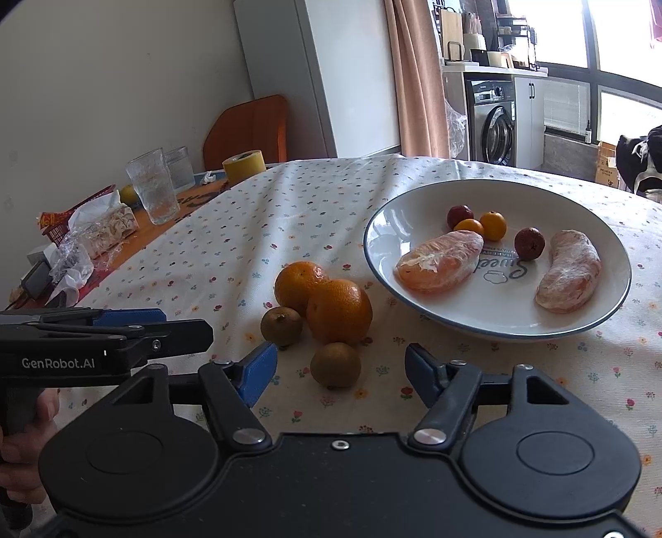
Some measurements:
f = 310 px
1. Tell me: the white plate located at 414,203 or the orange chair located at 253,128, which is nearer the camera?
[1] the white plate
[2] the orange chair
1
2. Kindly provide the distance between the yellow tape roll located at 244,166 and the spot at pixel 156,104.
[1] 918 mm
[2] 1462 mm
1
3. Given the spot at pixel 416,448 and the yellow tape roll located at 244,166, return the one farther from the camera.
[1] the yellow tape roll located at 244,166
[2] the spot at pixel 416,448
1
